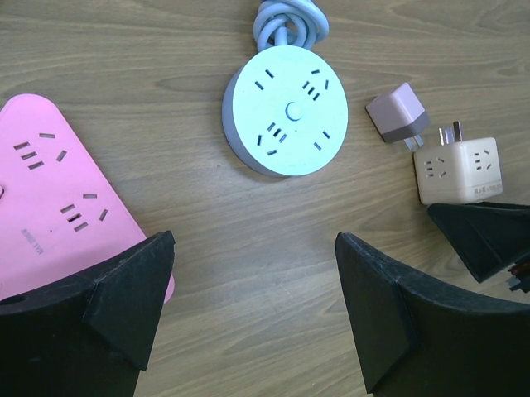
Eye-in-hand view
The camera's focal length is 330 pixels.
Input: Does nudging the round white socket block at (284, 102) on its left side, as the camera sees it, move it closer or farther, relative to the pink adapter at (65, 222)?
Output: Farther
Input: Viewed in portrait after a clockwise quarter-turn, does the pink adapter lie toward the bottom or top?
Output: Top
